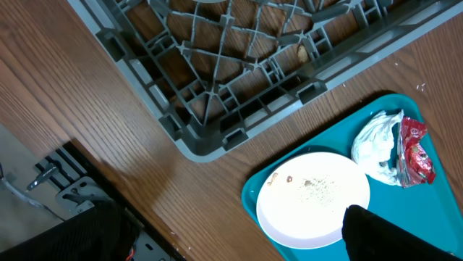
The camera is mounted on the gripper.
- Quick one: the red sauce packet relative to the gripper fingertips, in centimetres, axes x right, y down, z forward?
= (29.6, 2.5, 27.9)
